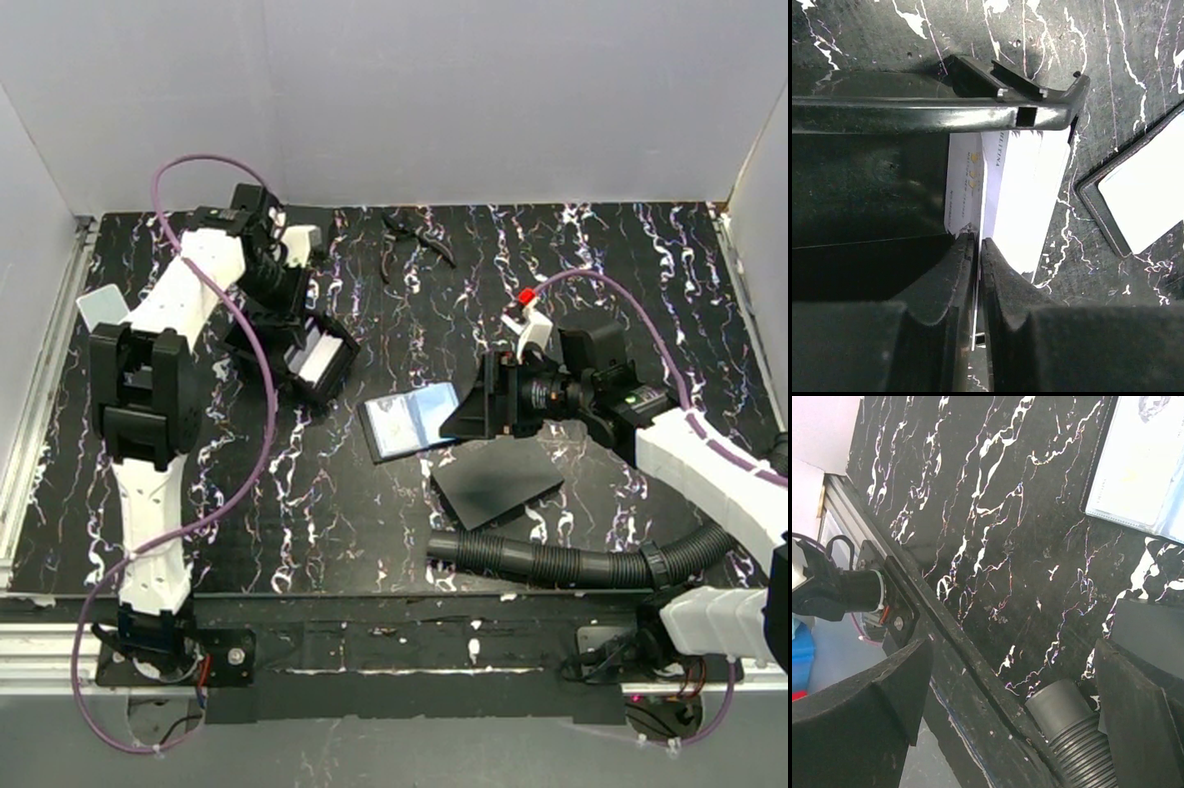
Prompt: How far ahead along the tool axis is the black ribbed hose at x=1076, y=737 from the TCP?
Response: 0.011 m

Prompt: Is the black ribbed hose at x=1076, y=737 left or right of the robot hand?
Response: right

